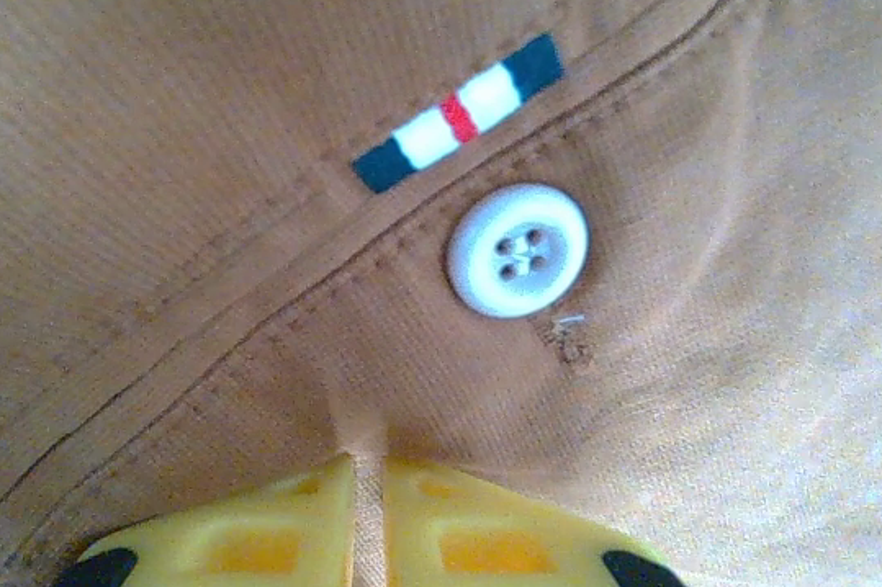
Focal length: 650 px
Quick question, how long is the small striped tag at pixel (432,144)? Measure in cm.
Approximately 2.6 centimetres.
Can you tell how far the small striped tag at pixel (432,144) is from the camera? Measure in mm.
Approximately 72 millimetres.
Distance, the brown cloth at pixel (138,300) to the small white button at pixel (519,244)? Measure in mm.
Approximately 45 millimetres.
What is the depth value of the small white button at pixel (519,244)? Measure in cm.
Approximately 7.9 centimetres.
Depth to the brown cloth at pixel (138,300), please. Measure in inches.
Approximately 2.7 inches.
